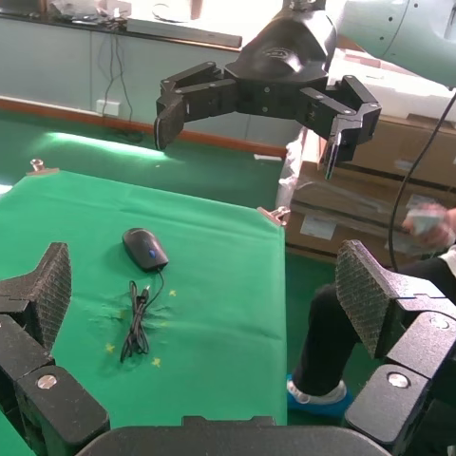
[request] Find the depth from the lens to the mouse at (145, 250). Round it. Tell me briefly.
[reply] Depth: 73 centimeters.
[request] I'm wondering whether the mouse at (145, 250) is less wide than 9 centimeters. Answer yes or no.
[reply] Yes
